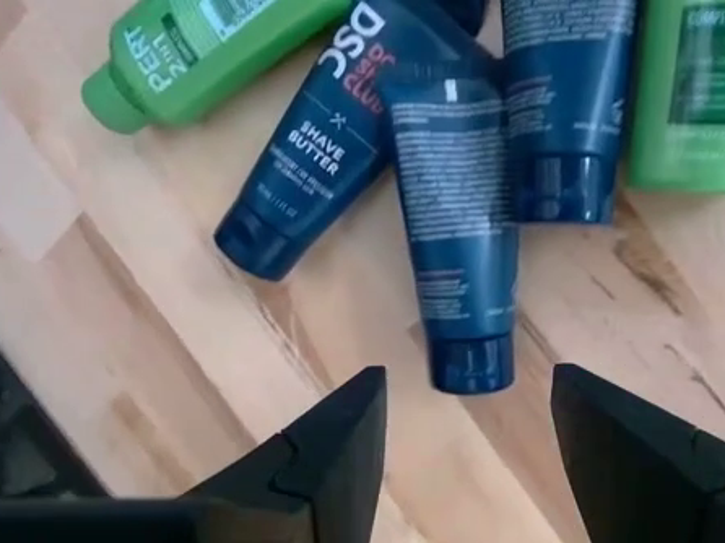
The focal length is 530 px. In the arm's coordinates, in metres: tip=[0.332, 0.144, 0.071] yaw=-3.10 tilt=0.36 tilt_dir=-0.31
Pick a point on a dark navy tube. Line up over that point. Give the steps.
Dark navy tube: at (568, 34)
Going straight down, the gripper lands at: (532, 301)
Error right in the picture: about 0.009 m
Error up in the picture: about 0.077 m
Picture right, in the arm's axes = (cos(yaw), sin(yaw)) = (cos(-3.10), sin(-3.10)) = (-0.999, -0.042)
Picture up, in the arm's axes = (-sin(yaw), cos(yaw)) = (0.042, -0.999)
Move = error right * picture right + error up * picture up = 0.009 * (-0.999, -0.042) + 0.077 * (0.042, -0.999) = (-0.006, -0.077) m
Goal = tip + move = (0.332, 0.144) + (-0.006, -0.077) = (0.326, 0.067) m
Length of the move = sqrt((-0.006)^2 + (-0.077)^2) = 0.077 m
Lined up before moving (within 0.02 m)? 0.077 >= 0.02, so no
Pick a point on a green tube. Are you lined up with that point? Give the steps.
Green tube: at (722, 46)
Going straight down, the gripper lands at: (532, 301)
Error right in the picture: about 0.045 m
Error up in the picture: about 0.071 m
Picture right, in the arm's axes = (cos(yaw), sin(yaw)) = (cos(-3.10), sin(-3.10)) = (-0.999, -0.042)
Picture up, in the arm's axes = (-sin(yaw), cos(yaw)) = (0.042, -0.999)
Move = error right * picture right + error up * picture up = 0.045 * (-0.999, -0.042) + 0.071 * (0.042, -0.999) = (-0.042, -0.073) m
Goal = tip + move = (0.332, 0.144) + (-0.042, -0.073) = (0.290, 0.071) m
Length of the move = sqrt((-0.042)^2 + (-0.073)^2) = 0.084 m
Lined up (within 0.02 m)? 0.084 >= 0.02, so no
